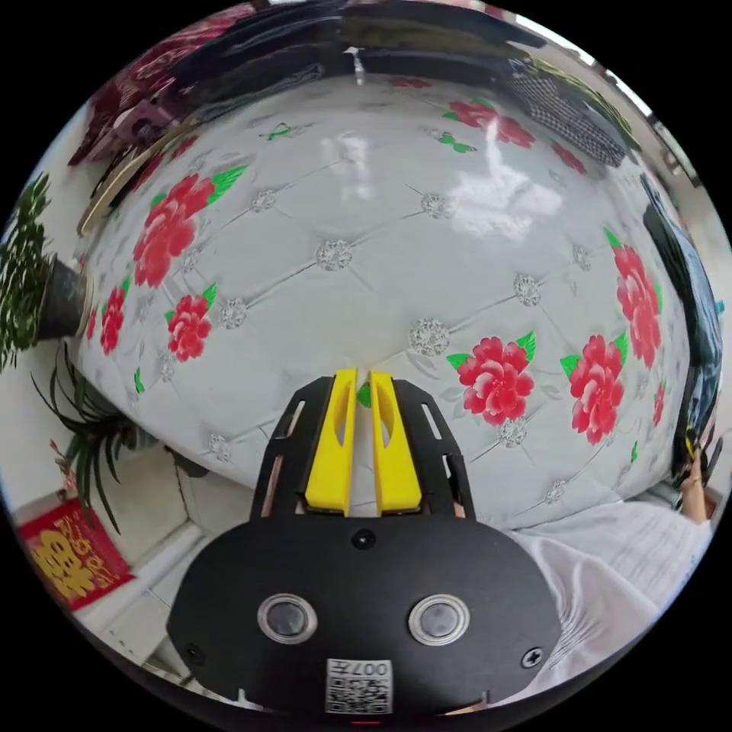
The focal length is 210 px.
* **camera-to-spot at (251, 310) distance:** 168 millimetres.
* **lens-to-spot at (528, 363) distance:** 147 millimetres.
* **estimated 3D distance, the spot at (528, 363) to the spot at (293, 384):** 192 millimetres.
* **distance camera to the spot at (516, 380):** 147 millimetres.
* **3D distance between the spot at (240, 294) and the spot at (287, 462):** 168 millimetres.
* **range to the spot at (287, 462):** 70 millimetres.
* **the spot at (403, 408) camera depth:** 96 millimetres.
